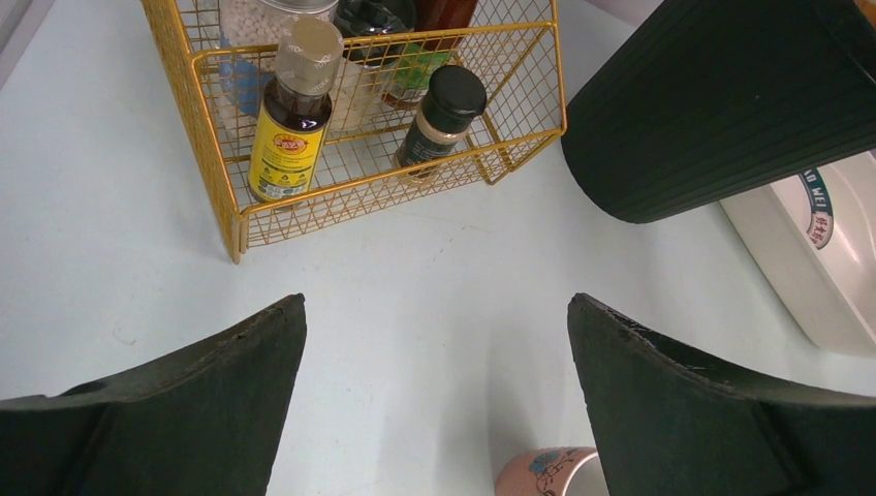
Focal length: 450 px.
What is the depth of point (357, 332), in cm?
36.2
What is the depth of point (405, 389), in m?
0.36
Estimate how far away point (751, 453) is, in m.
0.06
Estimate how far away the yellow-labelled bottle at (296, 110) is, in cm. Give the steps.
Real span ≈ 3.5 cm
Opposite edges: (262, 103), (329, 118)
Span in the image = sqrt((329 - 262)^2 + (118 - 103)^2) = 69 px
Depth = focal length * real span / span in the image = 450 * 3.5 / 69 = 22.8 cm
